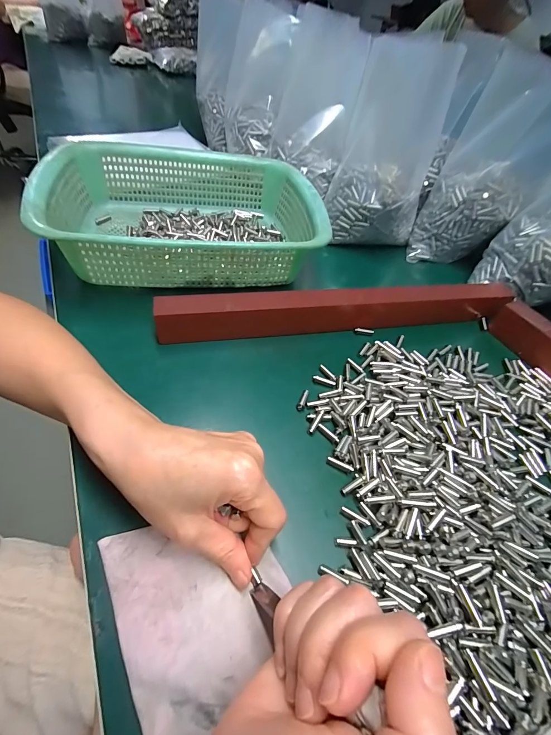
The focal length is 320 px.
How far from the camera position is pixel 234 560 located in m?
0.187

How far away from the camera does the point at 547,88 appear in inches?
13.10

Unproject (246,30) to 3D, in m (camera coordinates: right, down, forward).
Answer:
(-0.044, -0.518, 0.498)

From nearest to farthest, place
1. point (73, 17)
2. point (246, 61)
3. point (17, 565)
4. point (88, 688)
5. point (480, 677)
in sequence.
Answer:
point (480, 677) < point (88, 688) < point (17, 565) < point (246, 61) < point (73, 17)

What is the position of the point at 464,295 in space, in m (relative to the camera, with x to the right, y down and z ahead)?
(0.213, -0.081, 0.364)

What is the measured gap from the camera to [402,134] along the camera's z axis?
0.424m

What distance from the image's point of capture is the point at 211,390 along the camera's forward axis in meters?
0.287

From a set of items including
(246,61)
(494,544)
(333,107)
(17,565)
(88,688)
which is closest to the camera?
(494,544)

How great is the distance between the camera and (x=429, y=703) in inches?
3.60

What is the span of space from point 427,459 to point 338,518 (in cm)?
8.5

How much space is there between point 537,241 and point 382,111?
0.848 feet

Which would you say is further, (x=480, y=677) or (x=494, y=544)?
(x=494, y=544)

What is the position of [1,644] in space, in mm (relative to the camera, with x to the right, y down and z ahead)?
(-227, 230, 269)

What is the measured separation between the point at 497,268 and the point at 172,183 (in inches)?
17.33

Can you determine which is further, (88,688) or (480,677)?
(88,688)

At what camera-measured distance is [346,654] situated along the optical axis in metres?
0.109

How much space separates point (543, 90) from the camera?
0.335 metres

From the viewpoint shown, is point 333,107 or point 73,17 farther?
point 73,17

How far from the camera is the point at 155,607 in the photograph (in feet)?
0.598

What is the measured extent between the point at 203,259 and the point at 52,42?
146.3 centimetres

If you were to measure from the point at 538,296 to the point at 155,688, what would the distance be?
1.647 feet

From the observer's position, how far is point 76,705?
257 mm

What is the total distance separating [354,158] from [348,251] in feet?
0.437
